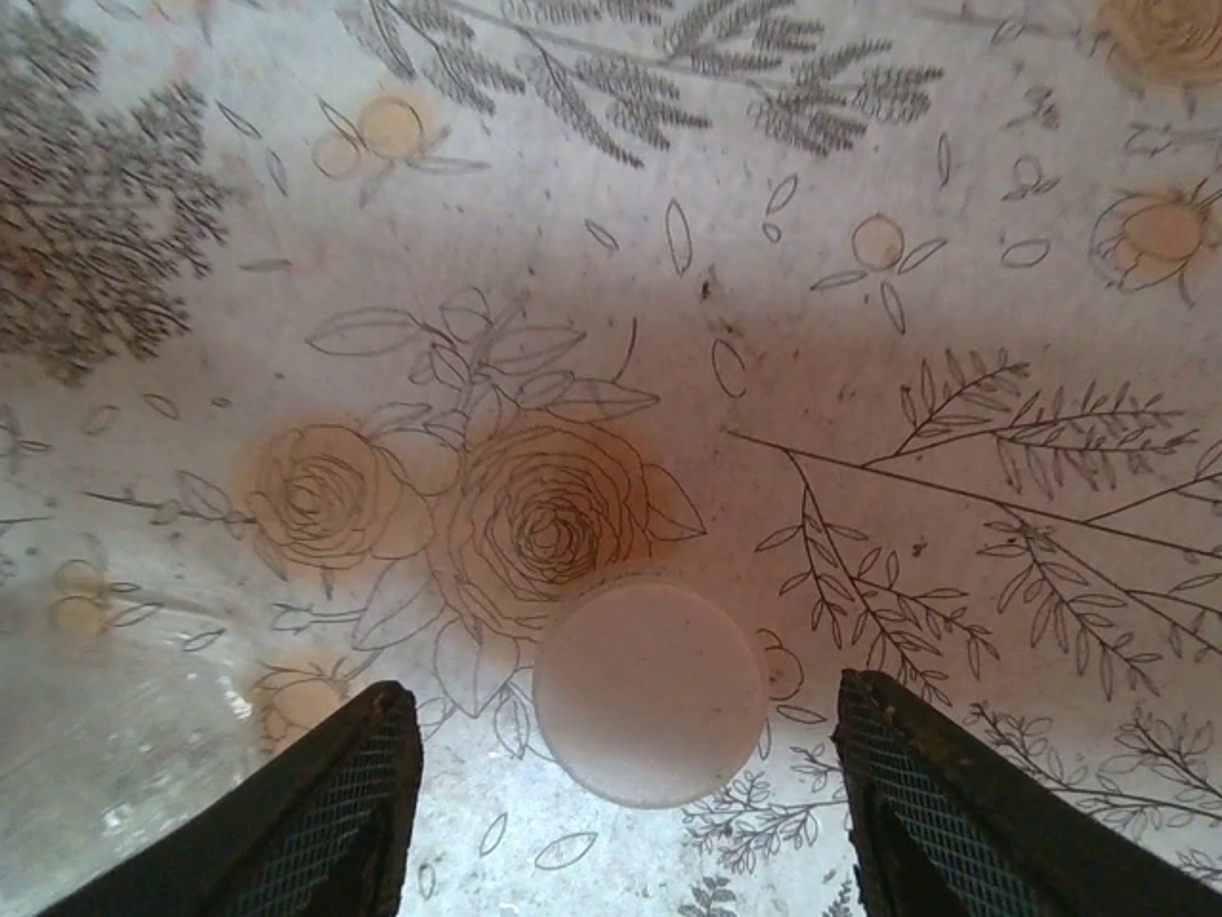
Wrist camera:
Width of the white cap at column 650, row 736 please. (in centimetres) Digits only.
4
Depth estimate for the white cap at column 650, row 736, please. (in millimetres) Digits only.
122
